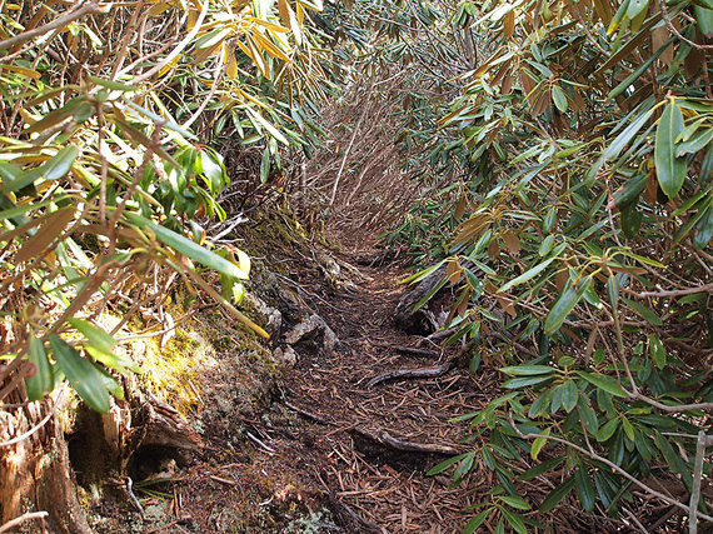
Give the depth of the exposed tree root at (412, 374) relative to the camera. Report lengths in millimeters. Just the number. 1932
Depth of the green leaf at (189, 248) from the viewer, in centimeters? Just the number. 64.8
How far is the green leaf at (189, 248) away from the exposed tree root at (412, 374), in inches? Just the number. 54.9
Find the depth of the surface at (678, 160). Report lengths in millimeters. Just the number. 827
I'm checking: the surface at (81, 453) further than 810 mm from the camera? Yes
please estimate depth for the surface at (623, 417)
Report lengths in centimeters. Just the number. 100.5
